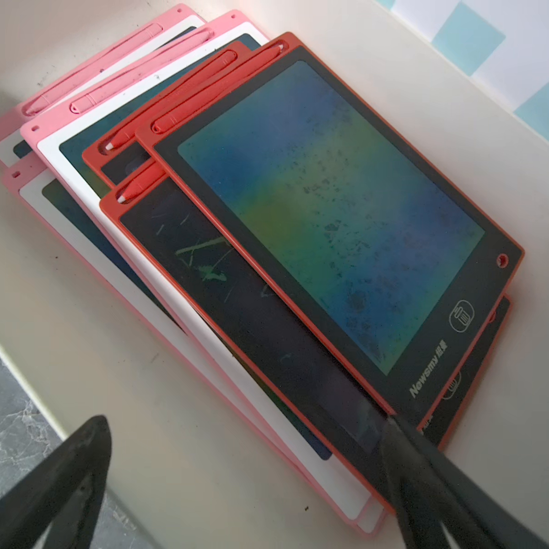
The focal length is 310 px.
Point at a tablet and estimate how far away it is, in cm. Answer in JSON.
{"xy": [389, 264], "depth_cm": 18.0}
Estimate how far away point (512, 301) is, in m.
0.196
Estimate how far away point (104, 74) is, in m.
0.215
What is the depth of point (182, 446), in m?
0.168
